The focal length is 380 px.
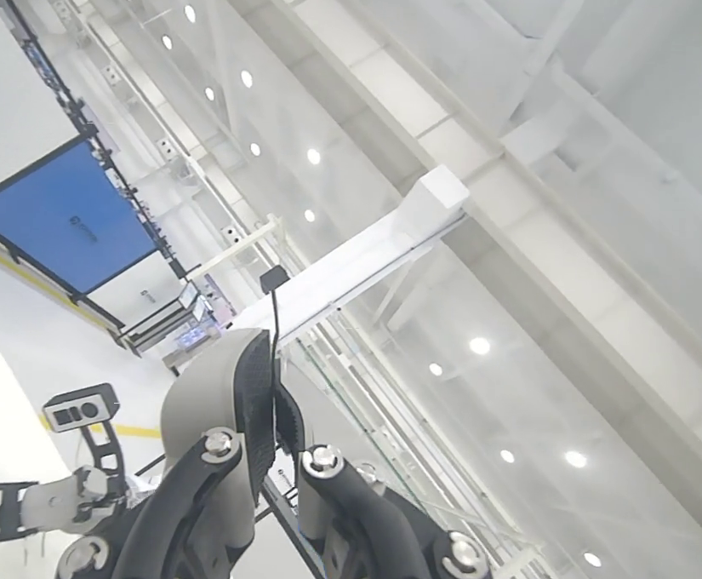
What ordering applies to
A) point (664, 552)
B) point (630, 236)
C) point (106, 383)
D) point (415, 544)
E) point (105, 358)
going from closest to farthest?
1. point (415, 544)
2. point (106, 383)
3. point (105, 358)
4. point (630, 236)
5. point (664, 552)

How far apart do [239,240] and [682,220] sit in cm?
403.5

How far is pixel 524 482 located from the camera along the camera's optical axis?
4563 mm

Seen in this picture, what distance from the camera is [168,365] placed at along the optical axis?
146.84 inches

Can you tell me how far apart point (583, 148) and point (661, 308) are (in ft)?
3.699

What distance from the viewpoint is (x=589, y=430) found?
368.2cm

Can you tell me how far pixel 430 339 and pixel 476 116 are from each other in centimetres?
235.2

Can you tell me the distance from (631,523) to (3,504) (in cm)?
483.6

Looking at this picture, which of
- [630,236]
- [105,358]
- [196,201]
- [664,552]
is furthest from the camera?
[196,201]

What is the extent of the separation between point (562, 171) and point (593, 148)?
0.204 metres

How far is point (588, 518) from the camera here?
410.1 centimetres

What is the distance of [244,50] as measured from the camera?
4.428 metres

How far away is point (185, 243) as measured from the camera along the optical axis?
15.184 ft

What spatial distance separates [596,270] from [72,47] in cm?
608.1

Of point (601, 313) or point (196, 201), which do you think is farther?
point (196, 201)

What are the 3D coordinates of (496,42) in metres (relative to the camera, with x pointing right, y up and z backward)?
(0.845, 1.540, -2.958)

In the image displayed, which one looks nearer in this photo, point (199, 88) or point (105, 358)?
point (105, 358)

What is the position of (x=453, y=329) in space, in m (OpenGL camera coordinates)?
(1.021, -0.472, -4.376)

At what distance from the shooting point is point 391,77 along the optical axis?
3.398m

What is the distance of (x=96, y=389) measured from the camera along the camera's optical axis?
12.98 inches

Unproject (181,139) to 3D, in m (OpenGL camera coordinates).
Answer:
(-2.319, 1.994, -4.996)

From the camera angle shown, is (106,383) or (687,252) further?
(687,252)

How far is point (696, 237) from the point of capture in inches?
104.44
